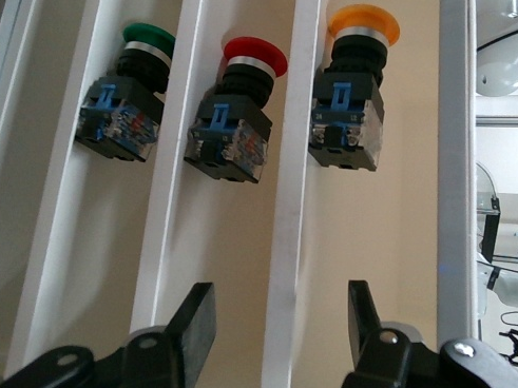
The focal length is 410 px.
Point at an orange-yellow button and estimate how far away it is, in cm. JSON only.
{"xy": [355, 16], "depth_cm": 20.5}
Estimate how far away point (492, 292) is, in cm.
142.8
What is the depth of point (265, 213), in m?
0.235
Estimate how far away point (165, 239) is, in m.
0.187
